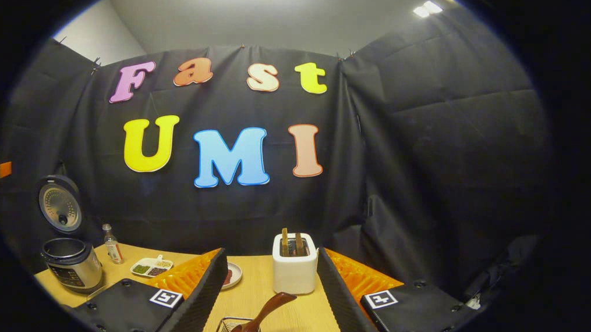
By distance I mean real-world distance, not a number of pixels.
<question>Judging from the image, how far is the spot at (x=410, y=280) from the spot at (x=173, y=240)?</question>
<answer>1159 mm</answer>
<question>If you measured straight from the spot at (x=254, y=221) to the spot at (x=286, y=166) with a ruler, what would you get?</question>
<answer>351 mm</answer>
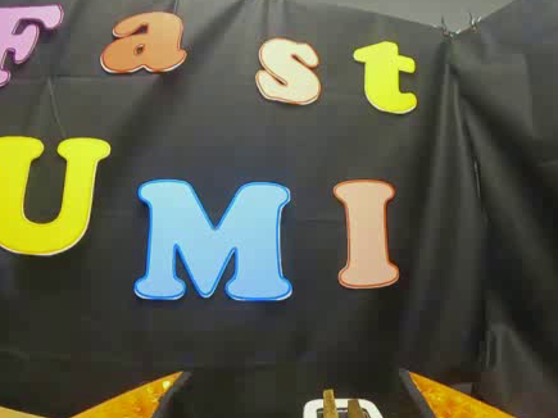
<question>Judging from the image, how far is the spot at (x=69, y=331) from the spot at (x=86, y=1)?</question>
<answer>1052 mm</answer>
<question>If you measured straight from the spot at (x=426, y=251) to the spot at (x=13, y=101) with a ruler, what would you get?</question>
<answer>1198 mm</answer>
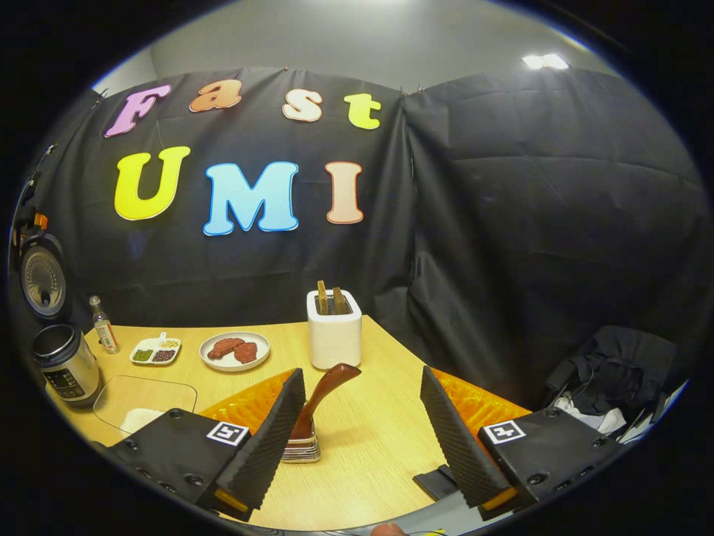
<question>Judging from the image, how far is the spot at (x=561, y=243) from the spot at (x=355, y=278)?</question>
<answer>839 mm</answer>
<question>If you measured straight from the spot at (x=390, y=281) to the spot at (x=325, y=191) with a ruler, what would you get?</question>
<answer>524 mm</answer>
